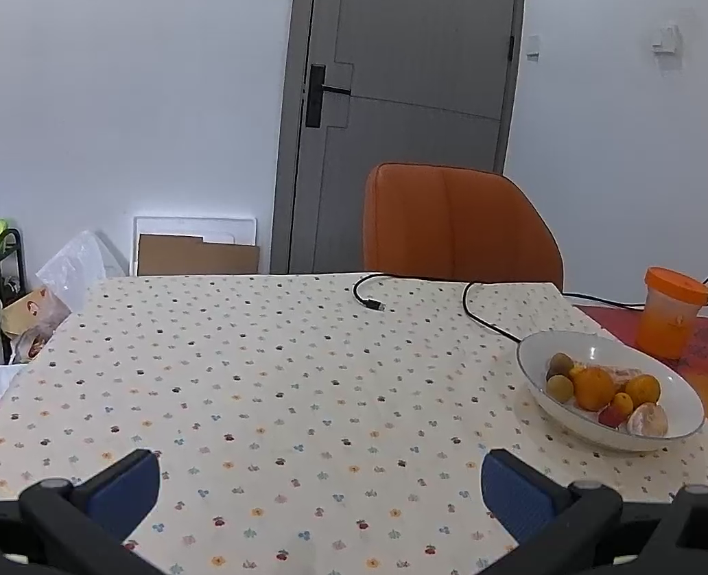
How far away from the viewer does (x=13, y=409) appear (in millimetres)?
341

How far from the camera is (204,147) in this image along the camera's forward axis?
5.707 feet

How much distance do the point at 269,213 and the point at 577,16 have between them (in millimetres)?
1323

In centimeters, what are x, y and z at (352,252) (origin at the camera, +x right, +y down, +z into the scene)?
(-0.6, -13.7, 197.8)

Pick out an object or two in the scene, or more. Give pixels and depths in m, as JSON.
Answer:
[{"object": "white bowl", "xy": [678, 387], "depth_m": 0.457}]

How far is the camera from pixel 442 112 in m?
1.861

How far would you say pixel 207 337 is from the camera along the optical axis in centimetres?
51.3

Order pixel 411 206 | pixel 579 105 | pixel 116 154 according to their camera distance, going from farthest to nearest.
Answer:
pixel 116 154
pixel 579 105
pixel 411 206

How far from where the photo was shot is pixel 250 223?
184.6cm

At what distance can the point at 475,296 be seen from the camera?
727 mm

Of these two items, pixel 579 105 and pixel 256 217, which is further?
pixel 256 217

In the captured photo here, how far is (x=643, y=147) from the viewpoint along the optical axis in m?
1.204

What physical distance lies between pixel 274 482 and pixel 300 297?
1.114 feet

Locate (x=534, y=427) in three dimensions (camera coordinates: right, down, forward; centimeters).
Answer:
(16.0, 12.1, 42.0)

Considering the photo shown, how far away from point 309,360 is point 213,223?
1.441 metres

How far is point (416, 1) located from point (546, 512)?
1.964 meters

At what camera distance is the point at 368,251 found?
0.781 metres

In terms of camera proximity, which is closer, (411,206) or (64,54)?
(411,206)
